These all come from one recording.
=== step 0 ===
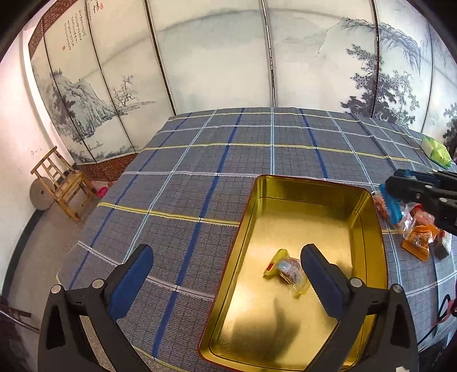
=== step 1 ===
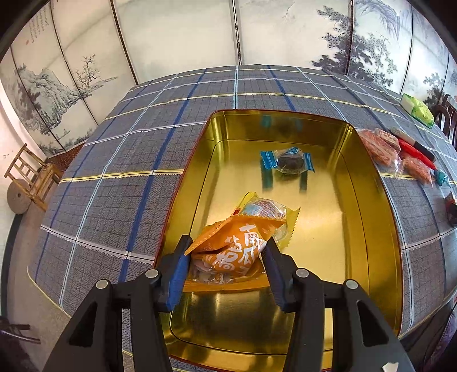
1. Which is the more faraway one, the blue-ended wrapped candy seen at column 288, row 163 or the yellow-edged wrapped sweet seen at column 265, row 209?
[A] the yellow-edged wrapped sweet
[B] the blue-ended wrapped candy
B
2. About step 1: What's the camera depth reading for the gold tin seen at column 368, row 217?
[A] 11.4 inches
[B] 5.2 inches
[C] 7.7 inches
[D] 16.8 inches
B
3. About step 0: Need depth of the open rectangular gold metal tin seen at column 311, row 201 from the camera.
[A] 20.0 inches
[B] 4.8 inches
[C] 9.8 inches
C
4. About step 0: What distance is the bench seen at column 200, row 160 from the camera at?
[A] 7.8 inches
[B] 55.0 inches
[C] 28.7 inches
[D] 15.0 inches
D
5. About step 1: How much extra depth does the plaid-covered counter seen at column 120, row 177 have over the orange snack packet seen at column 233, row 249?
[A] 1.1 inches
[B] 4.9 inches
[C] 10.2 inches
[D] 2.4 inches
B
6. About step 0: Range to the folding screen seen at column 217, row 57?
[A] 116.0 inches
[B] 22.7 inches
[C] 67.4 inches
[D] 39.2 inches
B
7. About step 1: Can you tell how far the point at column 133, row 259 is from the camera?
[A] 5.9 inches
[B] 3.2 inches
A
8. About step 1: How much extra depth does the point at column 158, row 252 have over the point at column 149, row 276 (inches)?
1.2 inches
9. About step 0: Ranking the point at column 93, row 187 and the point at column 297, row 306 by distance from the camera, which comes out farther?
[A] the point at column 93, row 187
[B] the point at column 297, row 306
A
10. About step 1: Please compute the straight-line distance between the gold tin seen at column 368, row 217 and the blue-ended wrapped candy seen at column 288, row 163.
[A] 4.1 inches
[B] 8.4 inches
A
